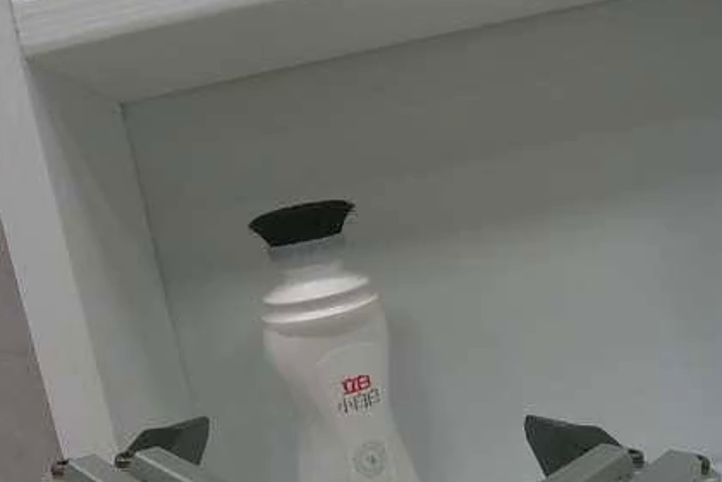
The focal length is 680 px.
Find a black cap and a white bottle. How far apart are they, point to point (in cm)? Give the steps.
Black cap: pixel (313, 221), depth ≈ 22.3 cm
White bottle: pixel (324, 321), depth ≈ 21.9 cm
Difference in the image plane ≈ 3.3 cm
Depth difference = 22.3 - 21.9 = 0.4 cm
Straight-line distance = √(difference in the image plane² + depth difference²) = √(3.3² + 0.4²) = 3.3 cm
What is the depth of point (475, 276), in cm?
29.5
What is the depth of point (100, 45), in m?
0.199
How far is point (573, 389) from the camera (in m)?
0.301
